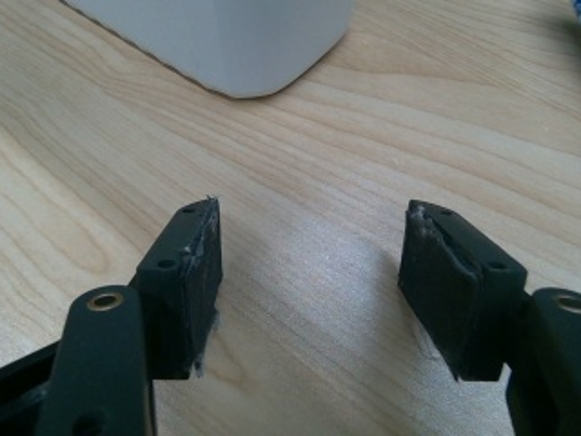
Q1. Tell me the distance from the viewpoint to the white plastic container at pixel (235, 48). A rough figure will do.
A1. About 5 inches.

